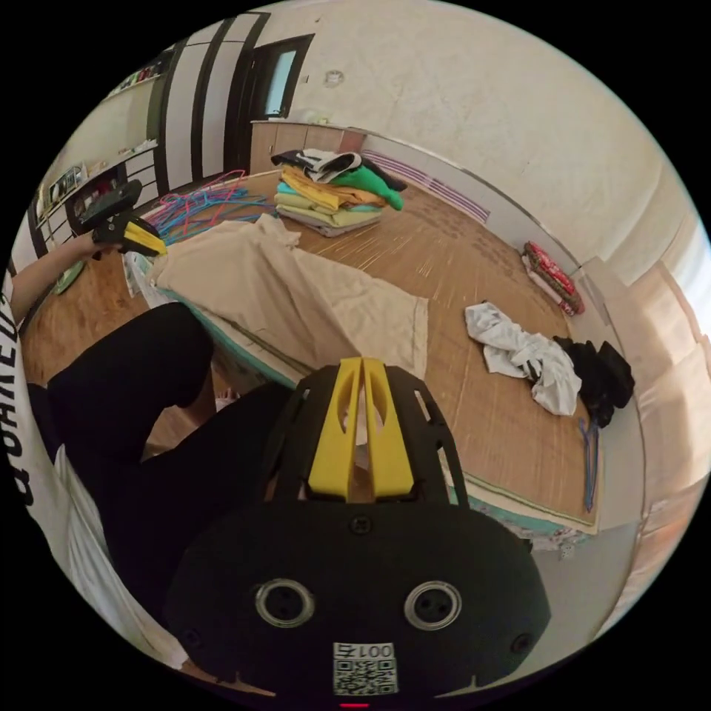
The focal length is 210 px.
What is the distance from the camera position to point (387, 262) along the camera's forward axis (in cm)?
52.7

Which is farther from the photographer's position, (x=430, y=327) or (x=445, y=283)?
(x=445, y=283)

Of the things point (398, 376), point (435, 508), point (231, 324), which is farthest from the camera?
point (231, 324)

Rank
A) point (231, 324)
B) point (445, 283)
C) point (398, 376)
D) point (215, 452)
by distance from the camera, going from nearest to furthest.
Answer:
point (398, 376), point (215, 452), point (231, 324), point (445, 283)

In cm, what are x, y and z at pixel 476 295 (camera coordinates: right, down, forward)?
(39.8, -21.9, 60.5)

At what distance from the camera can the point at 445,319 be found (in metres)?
0.476

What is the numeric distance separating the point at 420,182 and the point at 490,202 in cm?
59.1

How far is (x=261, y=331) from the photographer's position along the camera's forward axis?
1.004ft

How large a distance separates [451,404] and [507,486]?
221mm

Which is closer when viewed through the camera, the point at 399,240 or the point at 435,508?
the point at 435,508

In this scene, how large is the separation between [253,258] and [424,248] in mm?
565

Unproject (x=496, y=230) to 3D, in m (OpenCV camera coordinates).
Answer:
(1.151, -1.071, 1.279)

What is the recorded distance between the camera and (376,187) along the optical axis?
405 mm

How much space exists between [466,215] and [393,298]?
1506mm

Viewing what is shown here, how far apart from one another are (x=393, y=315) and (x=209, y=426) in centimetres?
37.3

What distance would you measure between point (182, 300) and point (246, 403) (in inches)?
9.66

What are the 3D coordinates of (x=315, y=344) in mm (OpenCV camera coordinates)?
(-65, -27, 324)

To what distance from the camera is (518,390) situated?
1.462 ft

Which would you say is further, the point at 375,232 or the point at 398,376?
the point at 375,232

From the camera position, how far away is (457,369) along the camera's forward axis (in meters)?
0.404

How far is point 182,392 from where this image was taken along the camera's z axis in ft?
1.002

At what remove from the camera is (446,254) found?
698 millimetres

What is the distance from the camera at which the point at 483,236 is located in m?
1.101
